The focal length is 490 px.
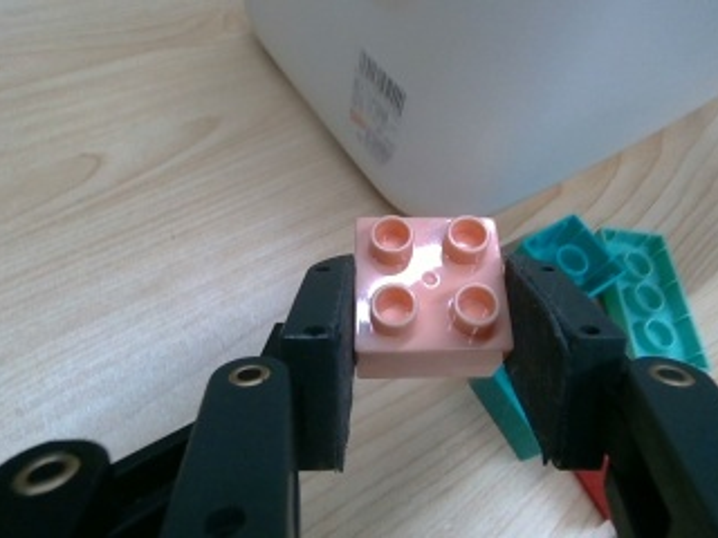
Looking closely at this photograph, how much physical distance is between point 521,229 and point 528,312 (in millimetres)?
137

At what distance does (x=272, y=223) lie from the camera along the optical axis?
0.20m

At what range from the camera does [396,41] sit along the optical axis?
5.60 inches

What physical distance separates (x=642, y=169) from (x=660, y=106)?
4.6cm

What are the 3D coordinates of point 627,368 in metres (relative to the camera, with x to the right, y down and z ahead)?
(0.039, 0.015, 0.069)

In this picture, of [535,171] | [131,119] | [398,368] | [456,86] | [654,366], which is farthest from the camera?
[131,119]

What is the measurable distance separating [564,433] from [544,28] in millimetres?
94

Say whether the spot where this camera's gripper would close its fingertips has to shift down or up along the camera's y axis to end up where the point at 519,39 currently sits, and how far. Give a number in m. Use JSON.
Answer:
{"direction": "up", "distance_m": 0.065}

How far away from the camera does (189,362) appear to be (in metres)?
0.16

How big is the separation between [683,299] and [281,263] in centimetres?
16.4

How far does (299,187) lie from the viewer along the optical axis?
0.678 ft

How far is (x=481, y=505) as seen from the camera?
15.5cm

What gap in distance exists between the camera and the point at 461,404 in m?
0.17

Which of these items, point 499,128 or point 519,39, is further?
point 499,128

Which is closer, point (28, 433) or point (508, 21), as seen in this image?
point (508, 21)

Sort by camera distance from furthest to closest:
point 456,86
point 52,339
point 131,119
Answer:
1. point 131,119
2. point 52,339
3. point 456,86

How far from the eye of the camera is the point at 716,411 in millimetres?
59

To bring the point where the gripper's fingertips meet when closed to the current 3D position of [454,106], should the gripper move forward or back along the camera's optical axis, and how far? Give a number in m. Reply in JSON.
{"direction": "forward", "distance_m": 0.029}

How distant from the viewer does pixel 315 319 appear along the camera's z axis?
79 mm

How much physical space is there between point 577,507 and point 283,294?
0.412 ft

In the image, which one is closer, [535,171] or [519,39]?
[519,39]

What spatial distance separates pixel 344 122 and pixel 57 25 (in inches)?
5.83

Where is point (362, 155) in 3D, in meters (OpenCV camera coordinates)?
(0.001, -0.045, 0.192)

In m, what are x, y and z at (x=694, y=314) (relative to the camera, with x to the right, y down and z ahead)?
(0.149, 0.020, 0.208)

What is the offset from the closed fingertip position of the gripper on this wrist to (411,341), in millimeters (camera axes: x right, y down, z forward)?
(-5, 7, -17)

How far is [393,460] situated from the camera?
15.8 cm

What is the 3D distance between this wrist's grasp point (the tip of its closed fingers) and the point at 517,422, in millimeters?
72
